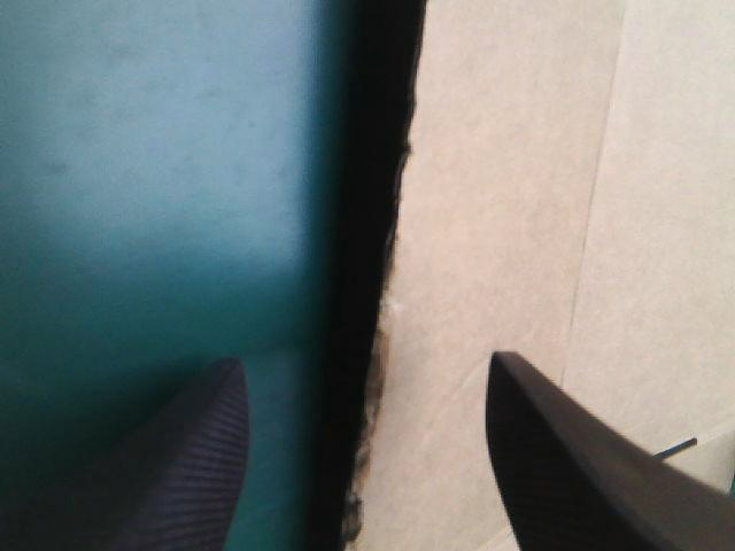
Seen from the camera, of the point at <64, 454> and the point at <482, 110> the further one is the point at <482, 110>.
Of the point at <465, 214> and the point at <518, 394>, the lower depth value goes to the point at <518, 394>.
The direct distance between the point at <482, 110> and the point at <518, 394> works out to 73 mm.
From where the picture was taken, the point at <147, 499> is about 69 mm away.
